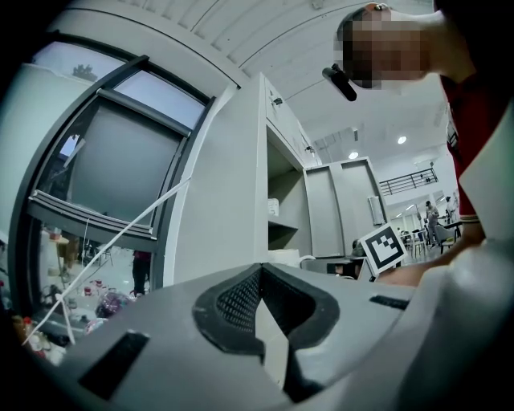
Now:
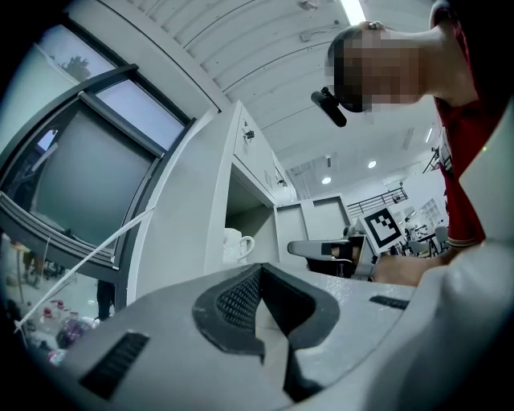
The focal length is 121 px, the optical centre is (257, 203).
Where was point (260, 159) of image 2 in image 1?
[288, 126]
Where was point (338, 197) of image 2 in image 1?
[365, 161]
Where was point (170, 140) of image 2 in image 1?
[194, 120]
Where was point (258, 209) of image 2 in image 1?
[289, 173]
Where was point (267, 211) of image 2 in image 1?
[297, 175]
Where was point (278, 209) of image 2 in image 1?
[307, 172]
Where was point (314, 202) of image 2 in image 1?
[342, 165]
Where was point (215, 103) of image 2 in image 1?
[233, 80]
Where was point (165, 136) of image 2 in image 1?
[188, 117]
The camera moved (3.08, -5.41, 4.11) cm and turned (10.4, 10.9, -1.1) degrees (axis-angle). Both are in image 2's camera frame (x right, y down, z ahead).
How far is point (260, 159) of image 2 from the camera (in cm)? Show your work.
In image 1: (288, 126)
Lens distortion: too large to triangulate
Depth ≈ 47.1 cm
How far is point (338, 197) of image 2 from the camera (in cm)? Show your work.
In image 1: (365, 161)
Lens distortion: too large to triangulate
Depth ≈ 39.7 cm
